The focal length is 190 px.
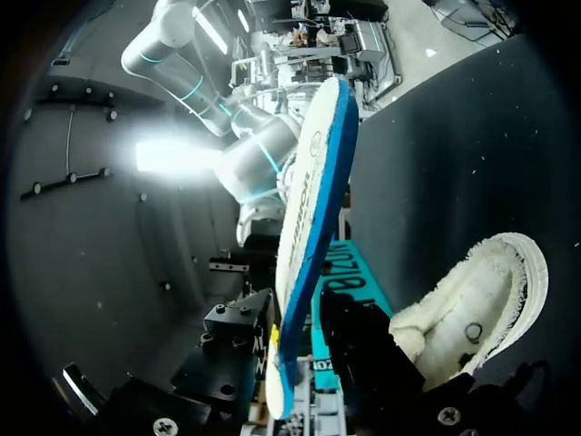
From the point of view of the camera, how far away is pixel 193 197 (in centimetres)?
331.4

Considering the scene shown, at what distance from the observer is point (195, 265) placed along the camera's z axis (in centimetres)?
336.3

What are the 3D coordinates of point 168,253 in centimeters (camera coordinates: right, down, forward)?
(-210.7, 50.3, 265.5)

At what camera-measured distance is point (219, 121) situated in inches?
20.46

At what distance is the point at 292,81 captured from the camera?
3.063 m

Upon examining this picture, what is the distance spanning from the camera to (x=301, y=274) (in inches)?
2.52

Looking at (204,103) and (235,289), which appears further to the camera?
(235,289)

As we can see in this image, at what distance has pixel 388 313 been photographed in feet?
1.004

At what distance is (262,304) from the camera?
0.300 ft

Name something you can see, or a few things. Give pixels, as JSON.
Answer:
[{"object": "insole", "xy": [314, 199]}]

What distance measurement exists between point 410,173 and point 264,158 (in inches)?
9.17

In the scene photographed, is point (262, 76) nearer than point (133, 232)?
Yes

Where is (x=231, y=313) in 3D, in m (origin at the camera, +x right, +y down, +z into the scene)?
(-0.030, 0.043, 0.080)

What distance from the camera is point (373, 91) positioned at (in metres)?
1.566

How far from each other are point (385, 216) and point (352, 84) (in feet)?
9.170

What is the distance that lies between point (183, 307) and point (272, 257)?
3.752 metres

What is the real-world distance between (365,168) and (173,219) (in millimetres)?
3232
